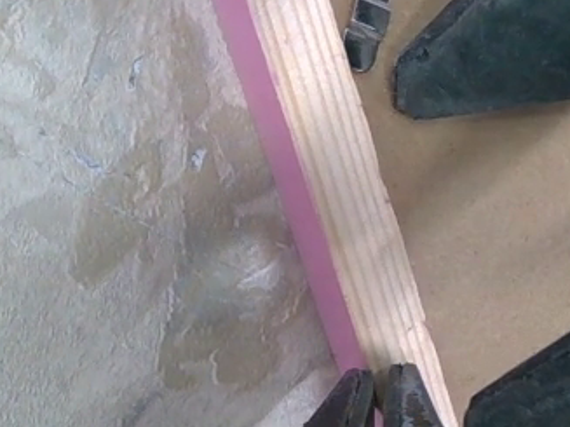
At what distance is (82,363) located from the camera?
14.8 cm

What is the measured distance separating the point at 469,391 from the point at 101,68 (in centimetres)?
10.2

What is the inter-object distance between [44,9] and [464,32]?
0.07m

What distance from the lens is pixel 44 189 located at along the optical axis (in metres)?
0.14

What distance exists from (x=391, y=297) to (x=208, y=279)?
0.04m

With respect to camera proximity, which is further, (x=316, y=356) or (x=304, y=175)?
(x=316, y=356)

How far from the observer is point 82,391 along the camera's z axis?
14.9 cm

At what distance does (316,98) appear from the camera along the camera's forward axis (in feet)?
0.47

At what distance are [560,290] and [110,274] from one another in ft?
0.33

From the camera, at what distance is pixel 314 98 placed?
14.2 cm

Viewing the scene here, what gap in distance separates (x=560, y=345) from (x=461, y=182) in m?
0.08

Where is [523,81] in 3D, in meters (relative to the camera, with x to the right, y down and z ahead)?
(0.048, -0.027, 0.145)

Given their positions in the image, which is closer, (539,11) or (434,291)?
(539,11)

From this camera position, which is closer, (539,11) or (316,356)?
(539,11)

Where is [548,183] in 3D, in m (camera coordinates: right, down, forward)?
(0.062, -0.007, 0.169)

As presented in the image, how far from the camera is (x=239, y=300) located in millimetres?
157

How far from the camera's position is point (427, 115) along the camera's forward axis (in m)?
0.15

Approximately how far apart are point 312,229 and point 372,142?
0.02 m

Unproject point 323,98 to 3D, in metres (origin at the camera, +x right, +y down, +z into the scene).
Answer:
(0.008, -0.021, 0.143)

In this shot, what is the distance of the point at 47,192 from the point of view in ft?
0.47

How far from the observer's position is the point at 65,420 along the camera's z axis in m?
0.15
